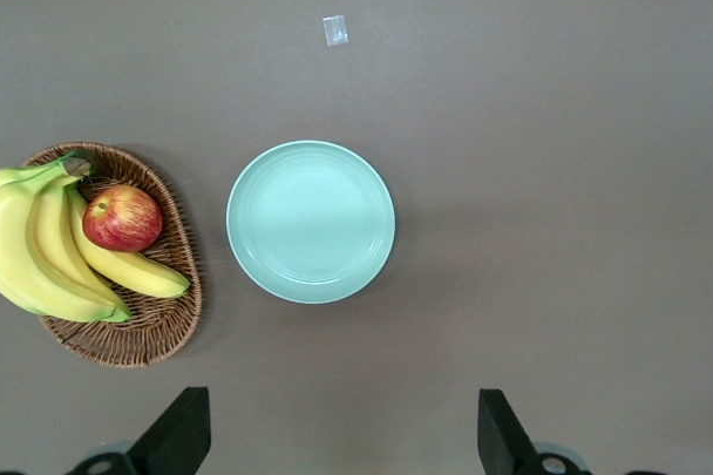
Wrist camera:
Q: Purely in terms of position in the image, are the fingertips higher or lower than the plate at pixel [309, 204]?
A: Lower.
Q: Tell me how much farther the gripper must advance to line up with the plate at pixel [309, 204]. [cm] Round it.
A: 39cm.
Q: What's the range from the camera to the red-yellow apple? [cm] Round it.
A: 48cm.
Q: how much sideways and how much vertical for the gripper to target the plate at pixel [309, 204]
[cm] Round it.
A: Left by 7cm and up by 5cm.
